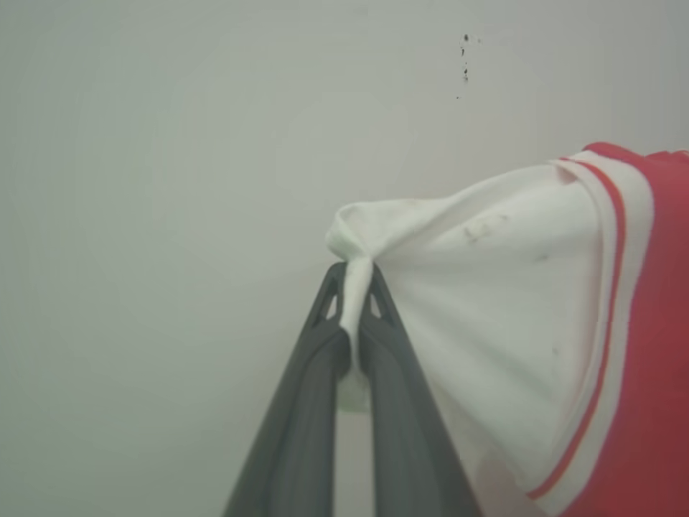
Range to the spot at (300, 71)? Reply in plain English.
The camera is 36.5 centimetres from the spot at (300, 71).
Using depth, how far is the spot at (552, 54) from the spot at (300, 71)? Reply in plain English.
Around 27.8 centimetres, point to point.
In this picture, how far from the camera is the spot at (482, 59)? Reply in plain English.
The depth is 36.6 centimetres.
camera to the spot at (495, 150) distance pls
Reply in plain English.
Close to 35.5 centimetres.
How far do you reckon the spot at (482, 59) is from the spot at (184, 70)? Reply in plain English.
My estimate is 31.4 centimetres.
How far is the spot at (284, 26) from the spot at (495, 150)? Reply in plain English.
Straight line: 25.5 centimetres.
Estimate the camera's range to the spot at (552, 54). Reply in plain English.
36.1 centimetres, roughly.
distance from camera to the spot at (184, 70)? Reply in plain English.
That's 35.5 centimetres.
